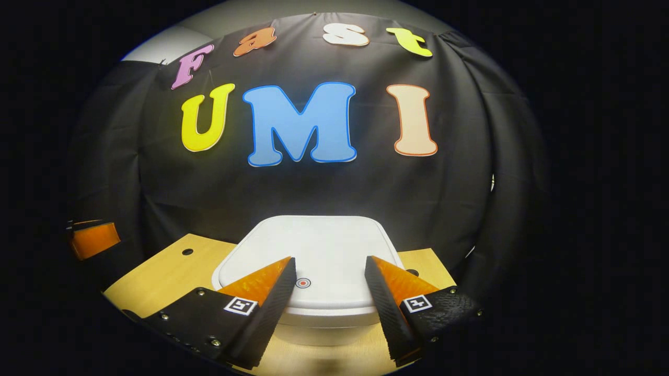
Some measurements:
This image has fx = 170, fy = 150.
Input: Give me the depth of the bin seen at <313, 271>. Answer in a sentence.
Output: The bin seen at <313, 271> is at a depth of 157mm.
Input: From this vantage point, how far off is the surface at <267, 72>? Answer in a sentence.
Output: In camera coordinates, the surface at <267, 72> has a depth of 388mm.
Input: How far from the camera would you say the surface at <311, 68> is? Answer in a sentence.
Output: The z-distance from the camera to the surface at <311, 68> is 393mm.
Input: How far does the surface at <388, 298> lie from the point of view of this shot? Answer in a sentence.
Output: In camera coordinates, the surface at <388, 298> has a depth of 80mm.
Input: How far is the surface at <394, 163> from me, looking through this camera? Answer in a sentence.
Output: The z-distance from the camera to the surface at <394, 163> is 491mm.
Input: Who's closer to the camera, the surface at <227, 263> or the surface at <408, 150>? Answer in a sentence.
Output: The nearer to the camera, of the surface at <227, 263> and the surface at <408, 150>, is the surface at <227, 263>.
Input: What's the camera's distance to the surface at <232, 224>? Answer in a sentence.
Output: From the lens, the surface at <232, 224> is about 534mm away.
